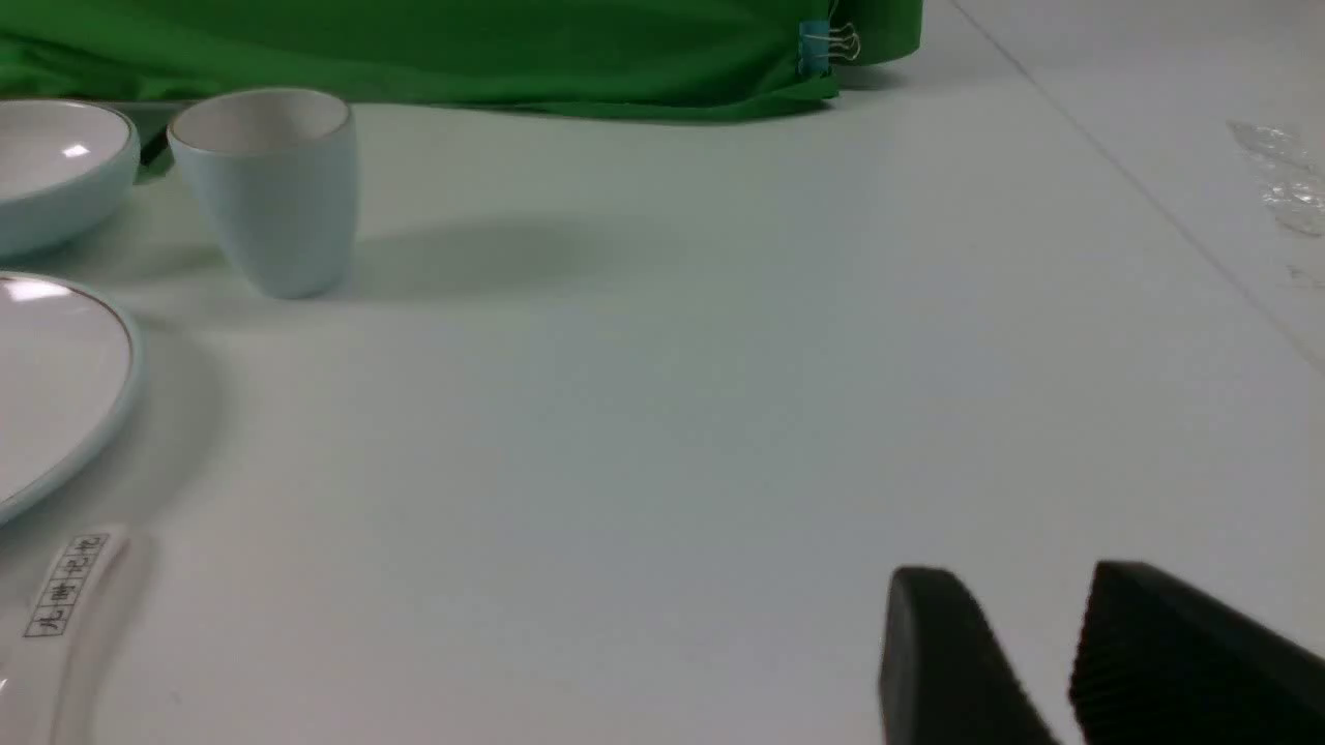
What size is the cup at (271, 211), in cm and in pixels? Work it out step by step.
Actual size ≈ 9.2 cm
Opposite edges: (256, 90), (282, 297)
Apparent size = √((282 − 256)² + (297 − 90)²) = 209 px
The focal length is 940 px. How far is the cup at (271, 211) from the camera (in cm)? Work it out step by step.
Depth = focal length × actual size / apparent size = 940 × 9.2 / 209 = 41.4 cm
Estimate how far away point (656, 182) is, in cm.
54.1
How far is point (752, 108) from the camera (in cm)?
62.9
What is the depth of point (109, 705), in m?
0.258
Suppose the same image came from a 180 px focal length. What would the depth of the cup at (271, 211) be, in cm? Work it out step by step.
Depth = focal length × actual size / apparent size = 180 × 9.2 / 209 = 7.9 cm
